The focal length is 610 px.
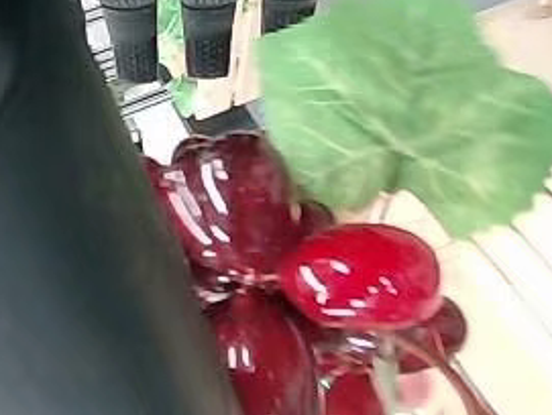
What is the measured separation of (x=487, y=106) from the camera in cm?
13.9

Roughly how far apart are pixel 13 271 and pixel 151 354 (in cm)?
2.5

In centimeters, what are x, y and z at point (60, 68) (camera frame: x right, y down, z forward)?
(-2.3, -1.5, 6.2)

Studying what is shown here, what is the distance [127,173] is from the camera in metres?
0.075

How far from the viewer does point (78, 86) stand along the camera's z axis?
0.213ft

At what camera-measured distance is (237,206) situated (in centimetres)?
12.5

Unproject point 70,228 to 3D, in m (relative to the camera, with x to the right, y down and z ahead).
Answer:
(-0.024, 0.003, 0.070)

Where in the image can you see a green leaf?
[410, 102]

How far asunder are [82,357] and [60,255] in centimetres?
1.5

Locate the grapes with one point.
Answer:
[298,285]

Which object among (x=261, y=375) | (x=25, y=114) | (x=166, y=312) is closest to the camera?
(x=25, y=114)

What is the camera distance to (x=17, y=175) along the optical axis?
6.3cm

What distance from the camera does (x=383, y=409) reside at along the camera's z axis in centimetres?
13.0

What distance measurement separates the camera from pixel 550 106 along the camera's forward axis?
147 millimetres

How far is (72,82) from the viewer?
0.064 meters

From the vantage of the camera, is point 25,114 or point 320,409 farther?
point 320,409

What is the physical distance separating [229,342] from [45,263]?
5.8cm

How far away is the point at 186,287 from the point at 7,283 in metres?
0.029

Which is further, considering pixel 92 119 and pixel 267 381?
pixel 267 381
